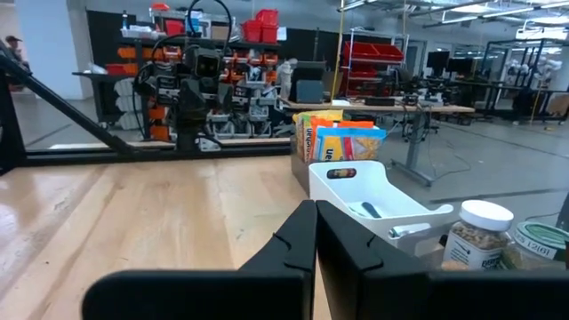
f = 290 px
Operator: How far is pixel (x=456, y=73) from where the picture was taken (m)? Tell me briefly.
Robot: Around 5.11 metres.
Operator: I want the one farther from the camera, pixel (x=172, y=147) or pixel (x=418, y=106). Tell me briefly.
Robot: Pixel (x=418, y=106) is the more distant one.
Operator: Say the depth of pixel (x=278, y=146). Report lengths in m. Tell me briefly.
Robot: 0.83 metres, roughly.
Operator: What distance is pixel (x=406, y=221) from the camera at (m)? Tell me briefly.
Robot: 0.33 metres from the camera.
